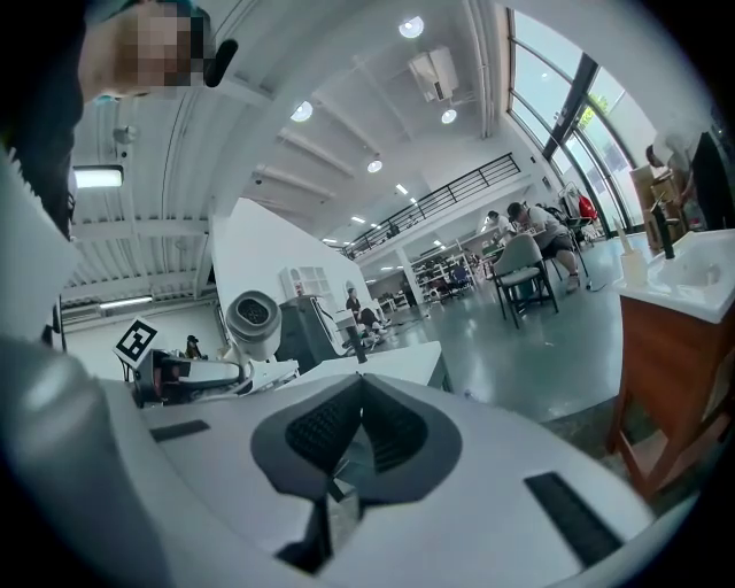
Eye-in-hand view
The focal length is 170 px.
Work out how far the surface at (372, 233) is from the hair dryer located at (253, 326).
Looks like 25.8 ft.
So is the hair dryer located at (253, 326) further from the camera than 0.3 ft, would you say?
Yes
Tell me how far into the scene the surface at (374, 131) sits, measured from the camera.
15.3 ft.
Which object, the surface at (372, 233) or the surface at (300, 335), has more distance to the camera?
The surface at (372, 233) is further.
So how far is the surface at (397, 157) from the surface at (309, 183)?
They're about 12.2 ft apart.
Depth reading at the surface at (309, 183)?
About 20.5 ft.
What's the depth to the surface at (503, 194)?
It's 13.9 ft away.
